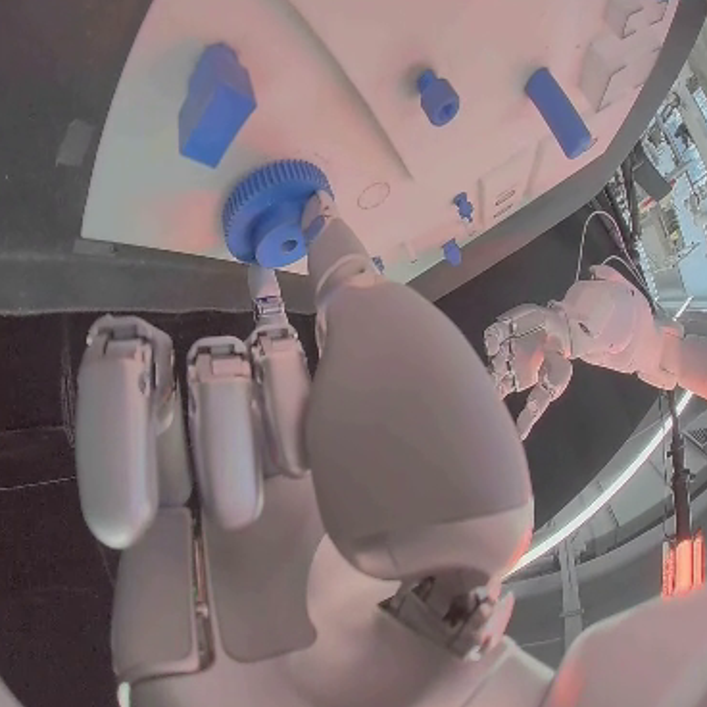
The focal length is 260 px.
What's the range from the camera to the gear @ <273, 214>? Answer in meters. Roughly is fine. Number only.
0.11
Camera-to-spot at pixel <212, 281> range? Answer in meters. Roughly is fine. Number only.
0.18
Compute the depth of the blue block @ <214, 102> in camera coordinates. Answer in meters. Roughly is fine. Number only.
0.04
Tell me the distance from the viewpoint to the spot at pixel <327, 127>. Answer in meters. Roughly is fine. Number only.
0.09
